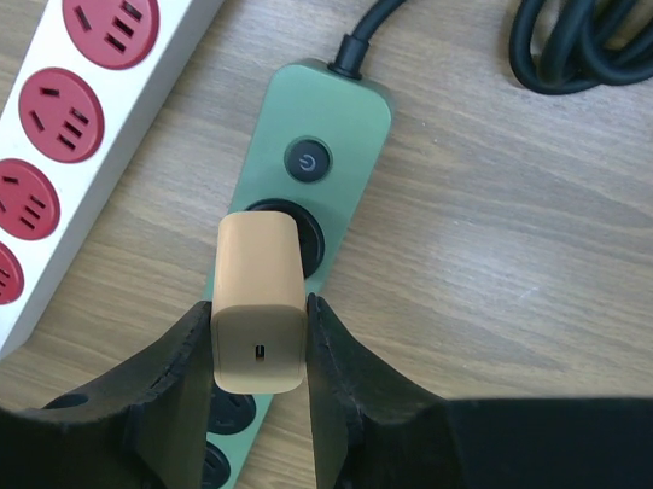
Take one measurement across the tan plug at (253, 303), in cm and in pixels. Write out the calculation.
True size: about 2.5 cm
Edge pixels: (213, 303), (305, 303)
Apparent size = 305 - 213 = 92 px
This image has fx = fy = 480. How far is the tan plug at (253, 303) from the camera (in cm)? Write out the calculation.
Distance from the camera = focal length * true size / apparent size = 480 * 2.5 / 92 = 13.0 cm
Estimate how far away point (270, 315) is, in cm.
12.6
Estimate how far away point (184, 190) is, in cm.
21.9
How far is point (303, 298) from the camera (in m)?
0.14
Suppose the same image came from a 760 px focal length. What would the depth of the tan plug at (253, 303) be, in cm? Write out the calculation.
Distance from the camera = focal length * true size / apparent size = 760 * 2.5 / 92 = 20.7 cm
